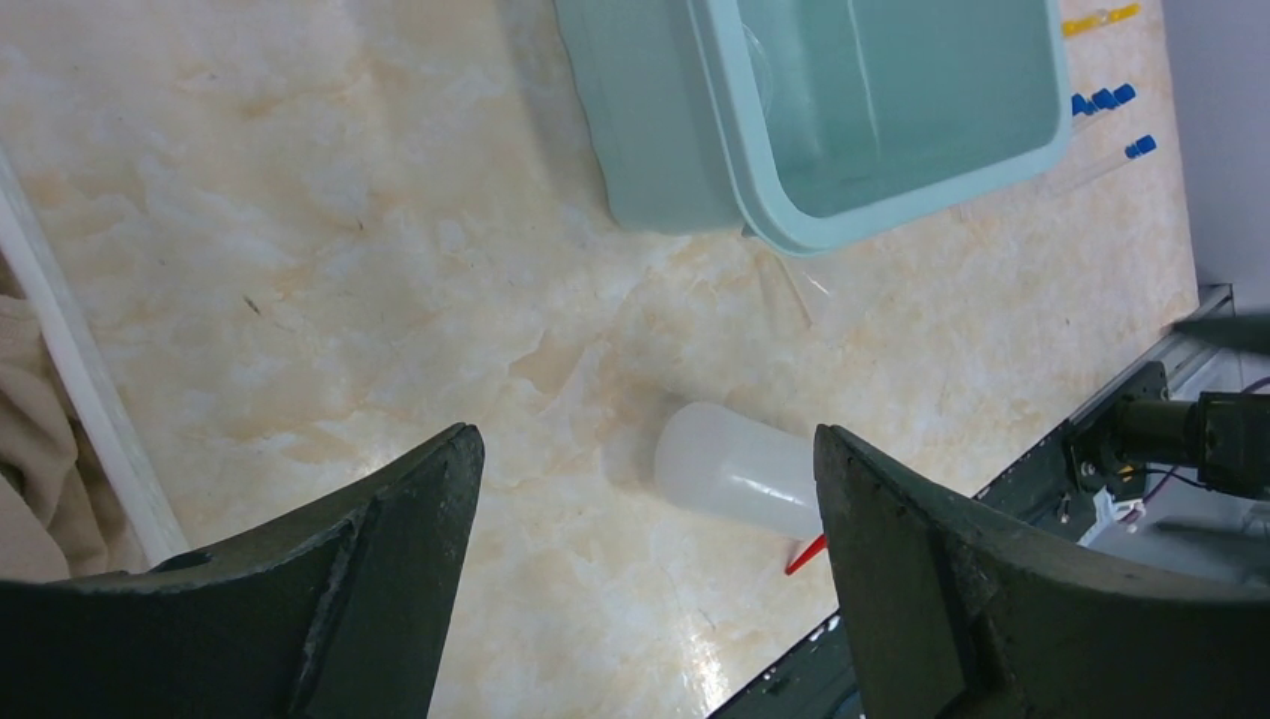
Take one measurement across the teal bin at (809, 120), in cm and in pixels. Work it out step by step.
True size ≈ 23.5 cm
Opposite edges: (590, 128), (1068, 128)
Size in pixels = 1068 − 590 = 478 px
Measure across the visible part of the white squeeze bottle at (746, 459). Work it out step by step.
True size ≈ 5.3 cm
Opposite edges: (731, 519), (757, 422)
Size in pixels = √((757 − 731)² + (519 − 422)²) = 100 px
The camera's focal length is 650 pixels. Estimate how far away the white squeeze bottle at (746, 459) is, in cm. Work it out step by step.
Distance = focal length × true size ÷ size in pixels = 650 × 5.3 ÷ 100 = 34.5 cm
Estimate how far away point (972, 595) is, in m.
0.077
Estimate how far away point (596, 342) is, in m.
0.349
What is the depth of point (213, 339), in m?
0.260
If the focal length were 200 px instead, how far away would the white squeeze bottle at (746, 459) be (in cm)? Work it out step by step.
Distance = focal length × true size ÷ size in pixels = 200 × 5.3 ÷ 100 = 10.6 cm
